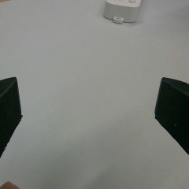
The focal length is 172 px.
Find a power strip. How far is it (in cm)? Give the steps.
Position in the image: (122, 9)
Edge pixels: (104, 11), (138, 11)
Apparent size = 138 - 104 = 34 px
Physical size ≈ 6.8 cm
Distance = focal length × physical size / apparent size = 172 × 6.8 / 34 = 34.4 cm
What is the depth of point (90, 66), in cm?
25.6
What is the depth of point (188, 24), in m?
0.353
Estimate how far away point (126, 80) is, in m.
0.237
